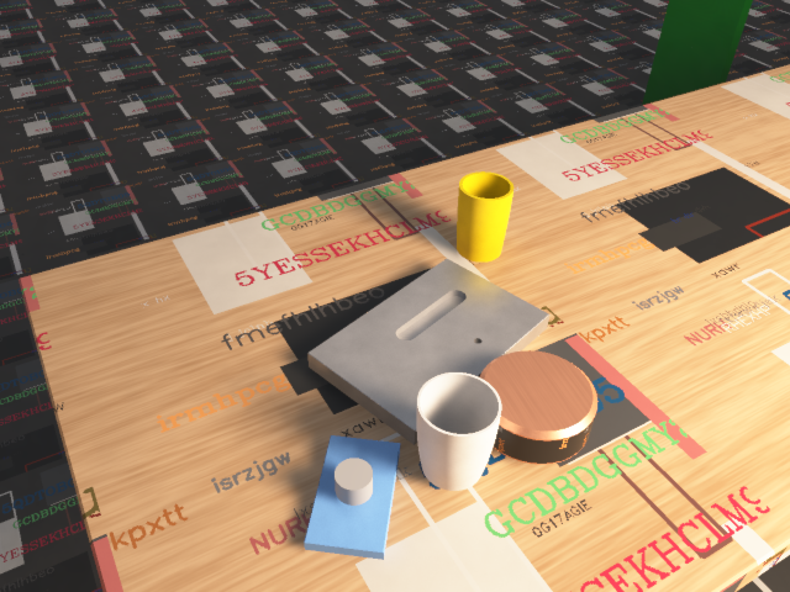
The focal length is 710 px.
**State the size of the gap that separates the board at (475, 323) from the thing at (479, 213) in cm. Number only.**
2.8

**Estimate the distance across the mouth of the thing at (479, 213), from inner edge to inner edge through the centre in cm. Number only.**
4.4

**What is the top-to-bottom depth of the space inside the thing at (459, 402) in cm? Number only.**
6.2

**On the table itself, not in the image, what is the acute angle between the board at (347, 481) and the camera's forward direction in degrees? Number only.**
6

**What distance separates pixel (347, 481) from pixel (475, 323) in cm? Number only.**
18.9

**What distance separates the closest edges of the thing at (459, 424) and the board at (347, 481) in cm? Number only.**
1.5

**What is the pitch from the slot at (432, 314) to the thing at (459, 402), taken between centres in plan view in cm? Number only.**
14.0

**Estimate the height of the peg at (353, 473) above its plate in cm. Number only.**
1.7

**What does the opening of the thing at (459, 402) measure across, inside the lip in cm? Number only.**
5.0

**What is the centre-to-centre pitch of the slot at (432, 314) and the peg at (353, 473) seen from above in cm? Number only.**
17.6

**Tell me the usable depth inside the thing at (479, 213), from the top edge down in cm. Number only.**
6.7

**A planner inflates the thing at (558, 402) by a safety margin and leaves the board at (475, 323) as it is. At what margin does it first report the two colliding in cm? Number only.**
0.5

